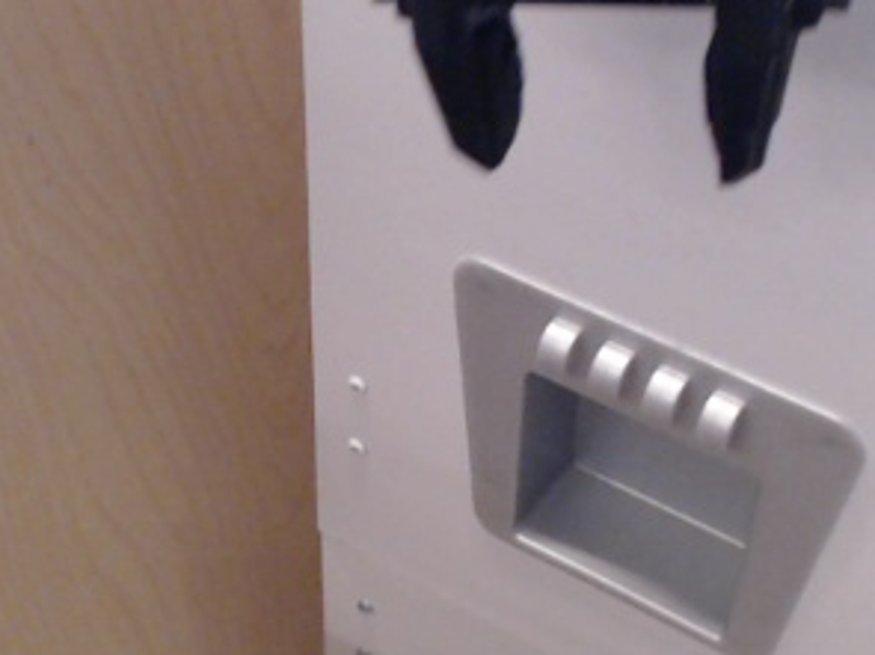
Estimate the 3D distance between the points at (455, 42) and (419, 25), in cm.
0.9
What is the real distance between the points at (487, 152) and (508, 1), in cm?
3.6
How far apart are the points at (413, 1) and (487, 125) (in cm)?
3.6
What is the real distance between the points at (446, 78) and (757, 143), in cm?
6.8
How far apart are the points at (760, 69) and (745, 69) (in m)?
0.003
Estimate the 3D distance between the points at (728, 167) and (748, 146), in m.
0.007
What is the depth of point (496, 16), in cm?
40.1
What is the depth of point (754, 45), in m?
0.361
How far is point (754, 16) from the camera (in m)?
0.357
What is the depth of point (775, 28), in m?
0.358
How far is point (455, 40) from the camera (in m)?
0.385
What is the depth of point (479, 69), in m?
0.392
